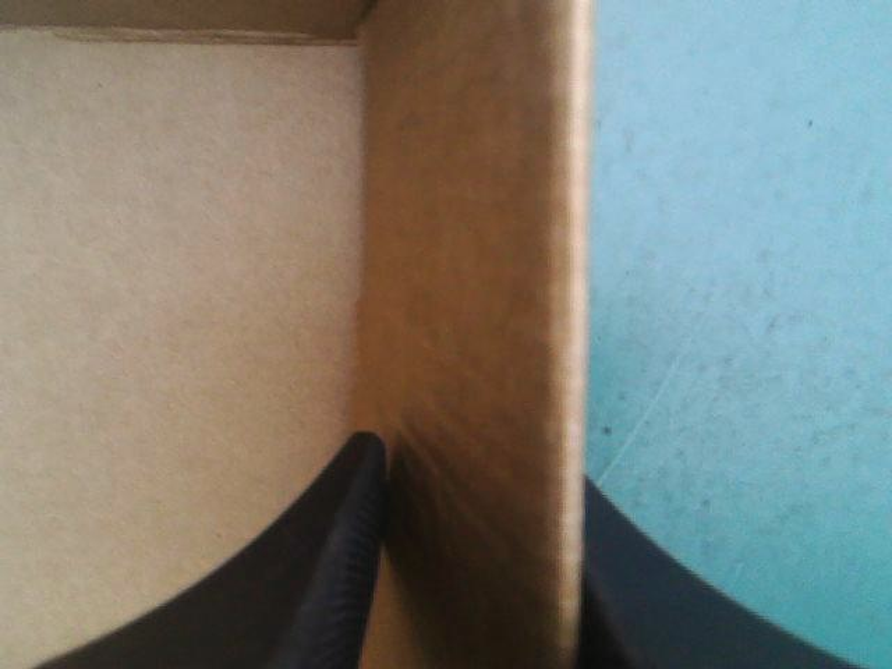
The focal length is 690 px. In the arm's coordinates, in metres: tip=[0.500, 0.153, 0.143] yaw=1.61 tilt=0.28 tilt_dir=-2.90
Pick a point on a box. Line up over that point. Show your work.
Box: pixel (293, 222)
Where the gripper would land: (460, 414)
Gap right in the picture: about -0.040 m
Gap up in the picture: about 0.047 m
Picture right, in the arm's axes = (cos(yaw), sin(yaw)) = (cos(1.61), sin(1.61)) = (-0.039, 0.999)
Picture up, in the arm's axes = (-sin(yaw), cos(yaw)) = (-0.999, -0.039)
Move = gap right * picture right + gap up * picture up = -0.040 * (-0.039, 0.999) + 0.047 * (-0.999, -0.039) = (-0.045, -0.042) m
New position = tip + move = (0.500, 0.153) + (-0.045, -0.042) = (0.455, 0.111) m
Length of the move = sqrt((-0.045)^2 + (-0.042)^2) = 0.062 m
Lined up to begin with (within 0.02 m)? 0.062 >= 0.02, so no
